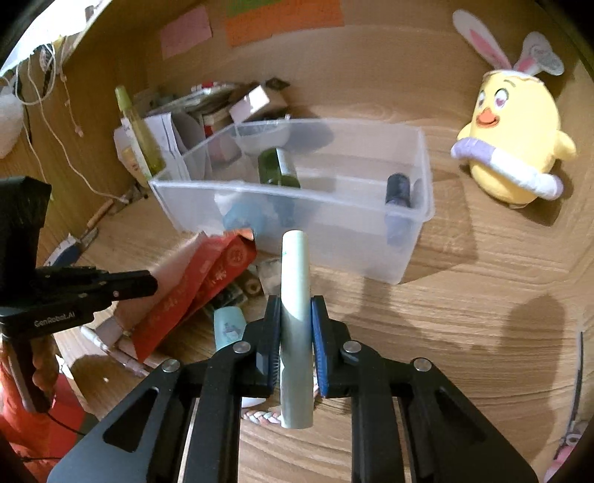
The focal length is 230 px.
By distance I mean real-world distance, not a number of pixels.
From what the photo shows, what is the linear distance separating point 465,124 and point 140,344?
0.501 meters

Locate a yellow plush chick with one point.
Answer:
(512,149)

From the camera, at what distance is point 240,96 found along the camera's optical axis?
0.296 metres

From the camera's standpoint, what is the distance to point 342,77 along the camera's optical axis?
287 millimetres

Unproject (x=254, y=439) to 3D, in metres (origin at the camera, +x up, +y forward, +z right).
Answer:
(-0.119, 0.103, -0.024)

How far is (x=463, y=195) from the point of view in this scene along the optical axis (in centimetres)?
22.4

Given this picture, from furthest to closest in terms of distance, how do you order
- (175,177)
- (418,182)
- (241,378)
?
(175,177) → (418,182) → (241,378)

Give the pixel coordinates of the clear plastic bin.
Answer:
[423, 167]

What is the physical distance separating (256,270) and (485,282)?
0.669 ft

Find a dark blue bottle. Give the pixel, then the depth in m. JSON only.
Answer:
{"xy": [397, 193], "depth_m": 0.200}

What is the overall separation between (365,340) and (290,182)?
0.164 metres

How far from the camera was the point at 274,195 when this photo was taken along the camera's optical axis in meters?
0.149

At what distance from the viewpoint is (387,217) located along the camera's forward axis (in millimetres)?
123

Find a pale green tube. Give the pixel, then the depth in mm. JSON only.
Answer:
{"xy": [295, 268], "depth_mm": 122}

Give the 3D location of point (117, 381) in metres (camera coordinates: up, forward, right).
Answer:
(-0.121, 0.133, -0.157)

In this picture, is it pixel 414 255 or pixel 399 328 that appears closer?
pixel 399 328

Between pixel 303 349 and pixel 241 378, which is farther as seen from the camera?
pixel 303 349

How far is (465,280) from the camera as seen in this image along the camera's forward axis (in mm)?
152

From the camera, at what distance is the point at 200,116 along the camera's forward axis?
30.6 cm

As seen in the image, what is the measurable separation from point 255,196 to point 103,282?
0.442 ft

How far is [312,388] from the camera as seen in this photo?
95 millimetres
